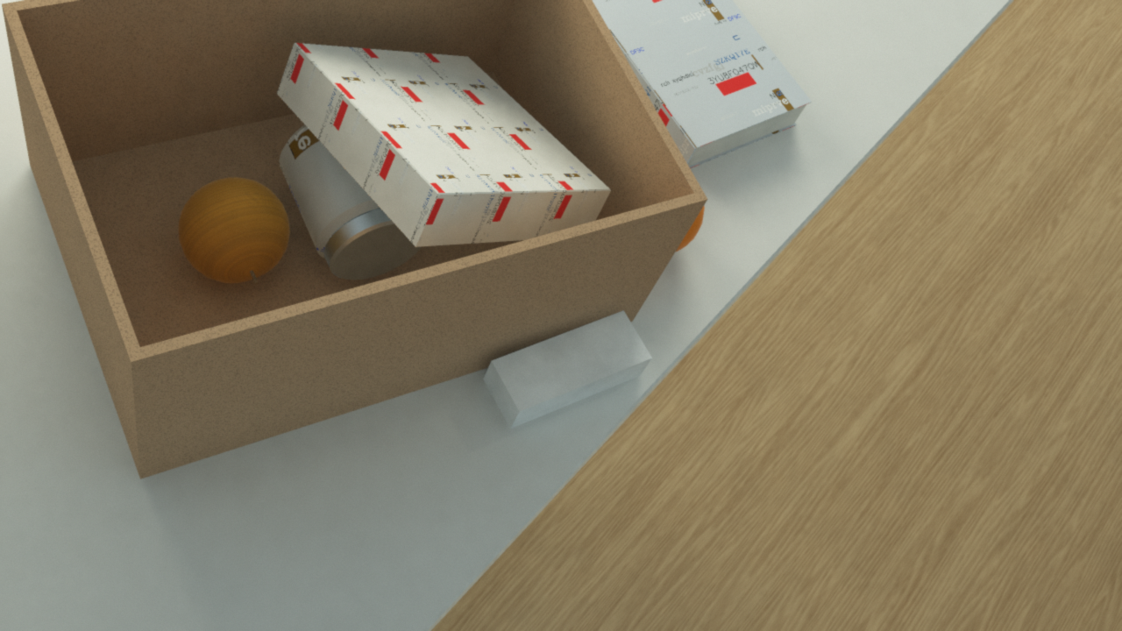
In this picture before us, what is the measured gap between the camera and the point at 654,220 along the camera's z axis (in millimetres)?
839

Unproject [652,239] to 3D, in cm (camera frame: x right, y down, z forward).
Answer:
(6.2, -5.2, 86.6)

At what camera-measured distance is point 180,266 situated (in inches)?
35.96

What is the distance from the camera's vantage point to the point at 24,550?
0.80 meters

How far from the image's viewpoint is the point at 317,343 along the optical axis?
0.78 metres

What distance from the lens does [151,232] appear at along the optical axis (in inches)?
36.25

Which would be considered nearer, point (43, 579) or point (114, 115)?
point (43, 579)

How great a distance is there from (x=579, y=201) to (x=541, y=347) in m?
0.11

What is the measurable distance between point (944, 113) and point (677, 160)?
58.38 inches

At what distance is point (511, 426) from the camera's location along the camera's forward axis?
0.92 m

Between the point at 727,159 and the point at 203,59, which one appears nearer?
the point at 203,59

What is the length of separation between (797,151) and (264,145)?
45.8 cm

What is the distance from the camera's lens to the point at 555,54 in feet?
3.17

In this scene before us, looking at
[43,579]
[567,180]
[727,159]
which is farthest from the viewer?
[727,159]

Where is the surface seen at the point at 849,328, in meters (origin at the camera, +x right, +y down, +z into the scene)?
(0.435, 0.019, 1.921)

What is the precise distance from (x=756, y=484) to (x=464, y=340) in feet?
3.16

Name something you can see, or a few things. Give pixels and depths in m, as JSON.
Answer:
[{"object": "box", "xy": [439, 145], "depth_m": 0.837}]

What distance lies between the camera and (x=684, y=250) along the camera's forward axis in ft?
3.40
